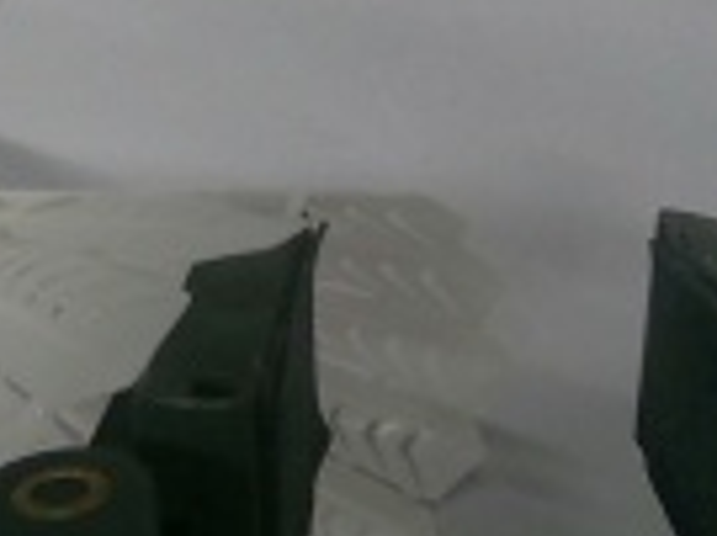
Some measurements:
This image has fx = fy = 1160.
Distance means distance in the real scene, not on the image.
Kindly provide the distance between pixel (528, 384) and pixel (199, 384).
~5.9 cm
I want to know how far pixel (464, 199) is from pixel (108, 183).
~4.3 cm
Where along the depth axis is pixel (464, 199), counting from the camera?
~13.5 cm
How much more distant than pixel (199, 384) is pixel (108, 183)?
~6.4 cm
